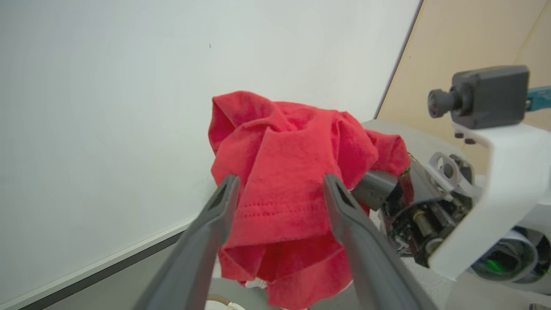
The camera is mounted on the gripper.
how far apart the spot at [362, 225] and the spot at [458, 19]
A: 105.9 cm
B: 42.5 cm
C: 67.1 cm
D: 167.1 cm
D: 167.1 cm
Work out how far the spot at [361, 218] is from the camera's viewpoint.
A: 7.5 cm
B: 0.8 cm
C: 1.7 cm
D: 3.6 cm
A: 7.5 cm
camera to the spot at [458, 19] distance pls
A: 111.4 cm
B: 165.1 cm
A: 111.4 cm
How much distance separates the camera from the spot at [493, 195]?
A: 14.7 cm
B: 23.4 cm
C: 9.3 cm
D: 5.8 cm
C: 9.3 cm
Depth to the spot at [281, 19], please.
A: 33.4 cm
B: 18.3 cm
C: 60.9 cm
C: 60.9 cm
